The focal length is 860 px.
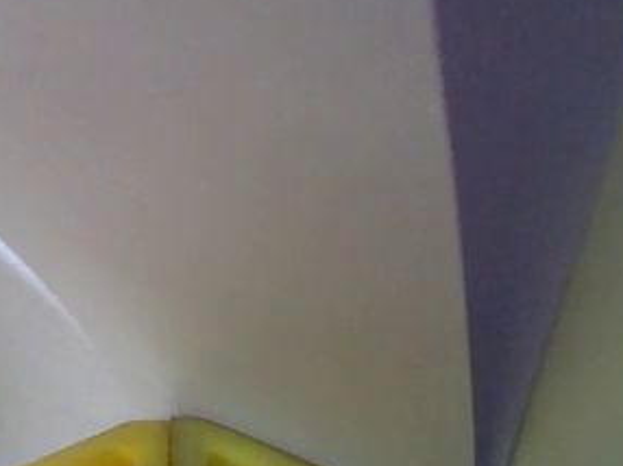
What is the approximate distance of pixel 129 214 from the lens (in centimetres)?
8.8

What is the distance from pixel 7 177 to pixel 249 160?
0.134 feet

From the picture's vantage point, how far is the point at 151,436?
8.6 cm

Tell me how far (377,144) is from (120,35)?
0.096 ft

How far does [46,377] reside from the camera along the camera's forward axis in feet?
0.36

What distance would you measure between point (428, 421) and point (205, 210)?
27mm

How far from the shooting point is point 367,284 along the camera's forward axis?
72 mm

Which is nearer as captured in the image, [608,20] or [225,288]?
[608,20]

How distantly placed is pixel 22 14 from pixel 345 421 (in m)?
0.06

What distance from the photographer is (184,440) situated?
0.09 m

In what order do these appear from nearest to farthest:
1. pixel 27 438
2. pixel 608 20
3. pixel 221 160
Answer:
pixel 608 20 < pixel 221 160 < pixel 27 438

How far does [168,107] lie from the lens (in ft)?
0.26

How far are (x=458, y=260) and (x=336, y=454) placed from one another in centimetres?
2.4

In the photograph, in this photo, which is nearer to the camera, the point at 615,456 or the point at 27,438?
the point at 615,456

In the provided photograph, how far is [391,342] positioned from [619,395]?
0.057 ft

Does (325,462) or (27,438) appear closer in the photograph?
(325,462)

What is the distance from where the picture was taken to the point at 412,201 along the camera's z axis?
0.07 m

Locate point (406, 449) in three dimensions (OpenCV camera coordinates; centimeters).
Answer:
(0.7, 1.8, 7.5)

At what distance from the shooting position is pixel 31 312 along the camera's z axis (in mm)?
107

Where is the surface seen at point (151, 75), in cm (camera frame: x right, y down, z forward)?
(-1.5, -1.5, 8.0)

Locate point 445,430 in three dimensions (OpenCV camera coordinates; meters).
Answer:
(0.010, 0.015, 0.071)

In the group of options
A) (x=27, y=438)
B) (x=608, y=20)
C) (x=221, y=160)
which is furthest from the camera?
(x=27, y=438)

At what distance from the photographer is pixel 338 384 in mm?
77
